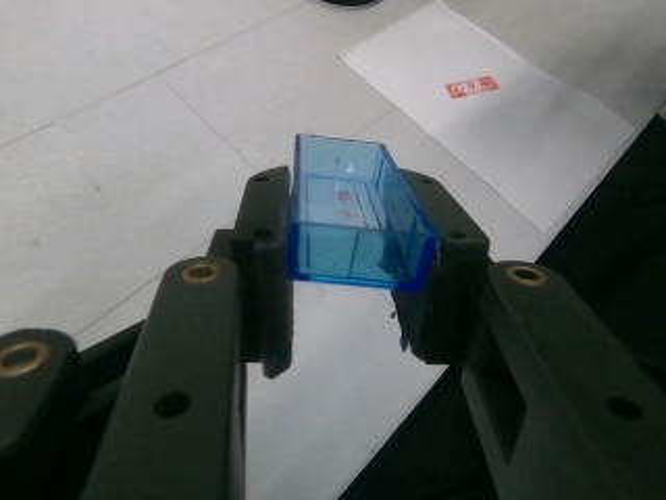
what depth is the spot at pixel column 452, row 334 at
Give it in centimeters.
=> It's about 9.4 cm away.
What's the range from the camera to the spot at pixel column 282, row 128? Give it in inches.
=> Maybe 9.0 in.
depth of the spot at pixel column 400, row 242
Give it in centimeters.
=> Its depth is about 9.2 cm.
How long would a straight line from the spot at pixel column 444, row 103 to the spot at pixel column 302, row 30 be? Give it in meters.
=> Around 0.094 m, point to point.
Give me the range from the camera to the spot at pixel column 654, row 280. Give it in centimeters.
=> That's 24.6 cm.
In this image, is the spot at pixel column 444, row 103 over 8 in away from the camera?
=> Yes
